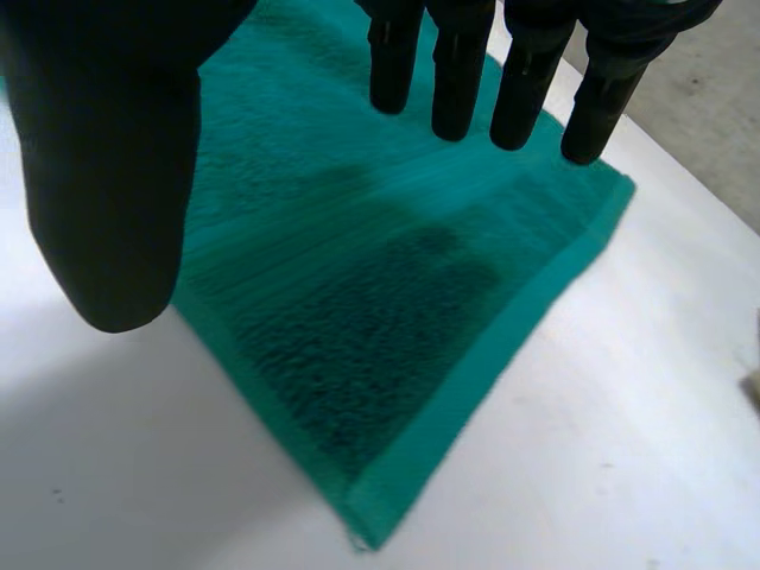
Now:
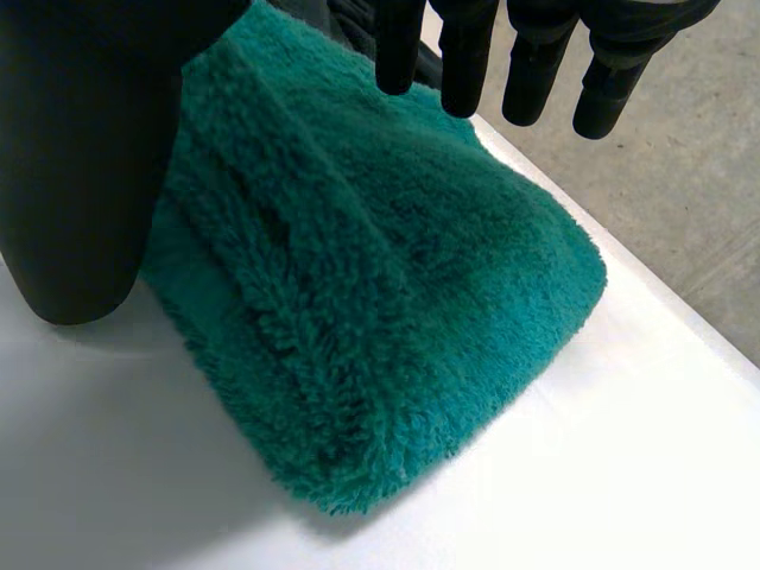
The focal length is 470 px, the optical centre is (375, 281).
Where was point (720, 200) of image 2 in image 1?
out of view
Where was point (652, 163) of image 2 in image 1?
out of view
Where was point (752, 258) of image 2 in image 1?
out of view
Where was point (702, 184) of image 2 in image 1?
out of view
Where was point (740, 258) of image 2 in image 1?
out of view
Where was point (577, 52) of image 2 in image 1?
out of view
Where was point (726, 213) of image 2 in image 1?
out of view
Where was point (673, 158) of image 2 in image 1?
out of view
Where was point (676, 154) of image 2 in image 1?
out of view
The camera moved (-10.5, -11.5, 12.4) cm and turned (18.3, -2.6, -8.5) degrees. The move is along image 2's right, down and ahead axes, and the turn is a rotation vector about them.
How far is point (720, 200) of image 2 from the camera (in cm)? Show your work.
Same point in image 1: out of view, so can't triangulate
Depth ≈ 59.2 cm
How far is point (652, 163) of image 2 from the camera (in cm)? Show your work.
Same point in image 1: out of view, so can't triangulate
Depth ≈ 64.6 cm
